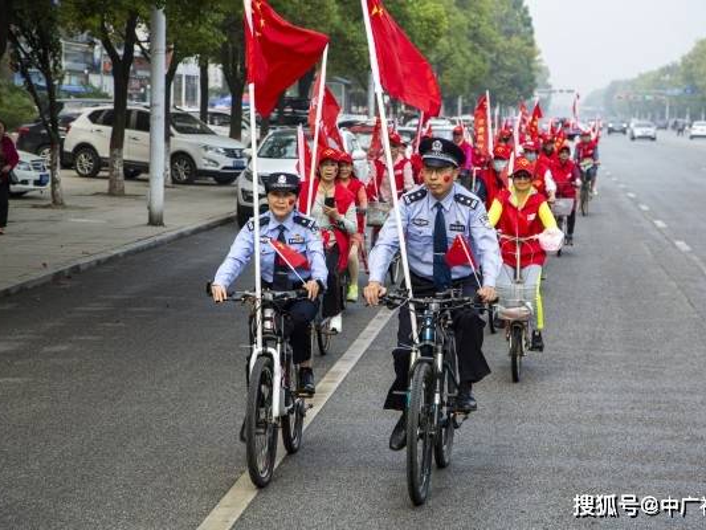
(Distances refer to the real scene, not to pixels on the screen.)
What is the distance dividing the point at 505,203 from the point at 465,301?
4205mm

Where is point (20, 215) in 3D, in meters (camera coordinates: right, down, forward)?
(-5.64, -0.84, 26.22)

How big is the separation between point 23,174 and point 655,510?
81.2ft

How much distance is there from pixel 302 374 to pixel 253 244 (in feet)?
2.84

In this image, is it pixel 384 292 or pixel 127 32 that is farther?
pixel 127 32

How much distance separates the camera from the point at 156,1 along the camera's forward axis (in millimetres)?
21659

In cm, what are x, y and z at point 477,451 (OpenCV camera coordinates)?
(68, 102, 846)

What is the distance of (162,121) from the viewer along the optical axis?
2500cm

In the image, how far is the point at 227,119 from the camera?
2020 inches

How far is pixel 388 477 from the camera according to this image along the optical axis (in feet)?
25.4

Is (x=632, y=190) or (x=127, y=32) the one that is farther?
(x=632, y=190)

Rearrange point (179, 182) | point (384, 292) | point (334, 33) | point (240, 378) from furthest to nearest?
point (334, 33)
point (179, 182)
point (240, 378)
point (384, 292)

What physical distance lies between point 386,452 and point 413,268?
1012mm

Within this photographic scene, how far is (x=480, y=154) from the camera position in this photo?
25097 mm

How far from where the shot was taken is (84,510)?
6.95m

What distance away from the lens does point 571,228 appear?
2215 centimetres

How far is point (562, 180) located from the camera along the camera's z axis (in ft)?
70.6

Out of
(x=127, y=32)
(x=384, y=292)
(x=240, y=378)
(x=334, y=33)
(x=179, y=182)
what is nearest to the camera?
(x=384, y=292)

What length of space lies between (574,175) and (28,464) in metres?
15.8

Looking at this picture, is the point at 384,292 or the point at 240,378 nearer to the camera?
the point at 384,292

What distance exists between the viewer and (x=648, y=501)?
725 centimetres

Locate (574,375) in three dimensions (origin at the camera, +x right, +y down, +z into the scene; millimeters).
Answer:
(1610, 805, 11232)

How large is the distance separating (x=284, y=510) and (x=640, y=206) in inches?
1122
